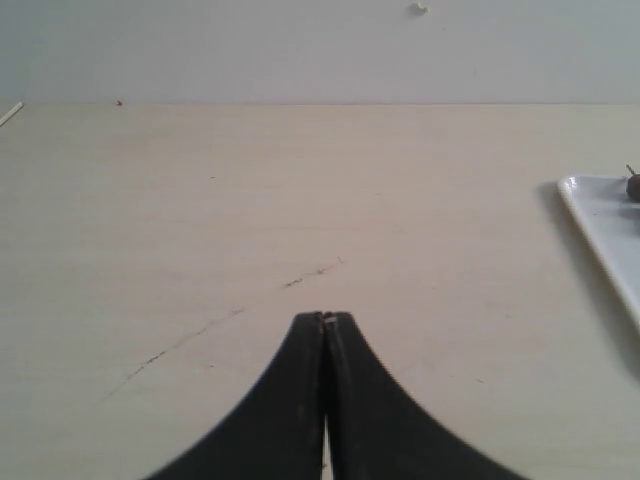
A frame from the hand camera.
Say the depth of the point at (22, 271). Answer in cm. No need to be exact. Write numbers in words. thirty-nine centimetres
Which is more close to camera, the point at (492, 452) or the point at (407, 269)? the point at (492, 452)
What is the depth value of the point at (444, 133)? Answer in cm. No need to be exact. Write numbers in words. fifty-nine centimetres
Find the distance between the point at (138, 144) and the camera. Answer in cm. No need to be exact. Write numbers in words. fifty-seven centimetres
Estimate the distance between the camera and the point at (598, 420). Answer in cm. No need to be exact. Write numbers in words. twenty-nine centimetres
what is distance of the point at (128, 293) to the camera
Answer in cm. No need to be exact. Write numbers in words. thirty-seven centimetres
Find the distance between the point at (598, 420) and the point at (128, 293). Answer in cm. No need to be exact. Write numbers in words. thirty-two centimetres
